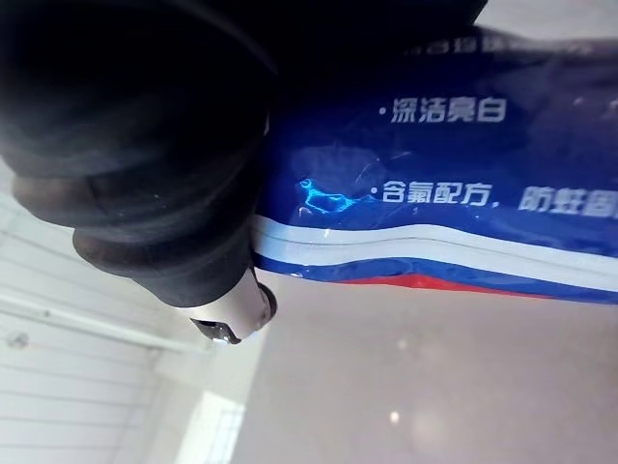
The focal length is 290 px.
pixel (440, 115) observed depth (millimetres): 60
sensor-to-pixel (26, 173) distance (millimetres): 42
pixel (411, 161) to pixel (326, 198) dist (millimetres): 20
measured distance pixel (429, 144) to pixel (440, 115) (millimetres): 6
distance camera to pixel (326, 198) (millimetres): 71
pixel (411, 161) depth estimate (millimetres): 63
